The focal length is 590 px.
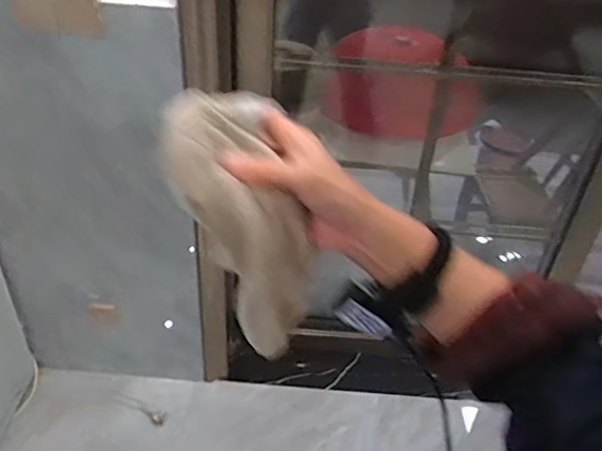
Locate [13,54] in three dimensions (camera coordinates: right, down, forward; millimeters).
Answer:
(-623, -371, 1266)

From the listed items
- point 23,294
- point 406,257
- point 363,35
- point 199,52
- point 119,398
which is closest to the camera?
point 406,257

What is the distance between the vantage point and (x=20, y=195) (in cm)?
151.4

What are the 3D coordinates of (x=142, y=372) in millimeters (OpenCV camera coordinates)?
(-527, 490, 1951)

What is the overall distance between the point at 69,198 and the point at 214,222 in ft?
3.975

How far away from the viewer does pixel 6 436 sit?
1.762 metres

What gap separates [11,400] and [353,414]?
3.559 feet

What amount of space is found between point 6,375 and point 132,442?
0.442 m

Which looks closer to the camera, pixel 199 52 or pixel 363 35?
pixel 199 52

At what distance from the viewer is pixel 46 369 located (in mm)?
1915

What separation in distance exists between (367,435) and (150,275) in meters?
0.858

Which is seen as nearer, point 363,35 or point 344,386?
point 344,386

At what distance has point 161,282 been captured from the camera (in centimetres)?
175.1

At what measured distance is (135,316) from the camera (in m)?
1.833

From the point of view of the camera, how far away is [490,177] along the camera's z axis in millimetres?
2761

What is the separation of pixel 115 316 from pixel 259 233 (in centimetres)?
151.6

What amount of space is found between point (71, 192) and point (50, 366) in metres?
0.729

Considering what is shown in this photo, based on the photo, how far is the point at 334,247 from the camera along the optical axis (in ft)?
1.561

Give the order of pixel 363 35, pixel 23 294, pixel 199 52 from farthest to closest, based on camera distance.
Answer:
pixel 363 35
pixel 23 294
pixel 199 52

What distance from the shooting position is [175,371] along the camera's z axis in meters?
1.970

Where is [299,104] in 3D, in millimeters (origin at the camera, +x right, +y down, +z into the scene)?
(-4, -508, 2462)

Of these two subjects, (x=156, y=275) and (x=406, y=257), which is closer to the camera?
(x=406, y=257)

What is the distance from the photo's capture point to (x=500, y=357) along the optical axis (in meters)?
0.469
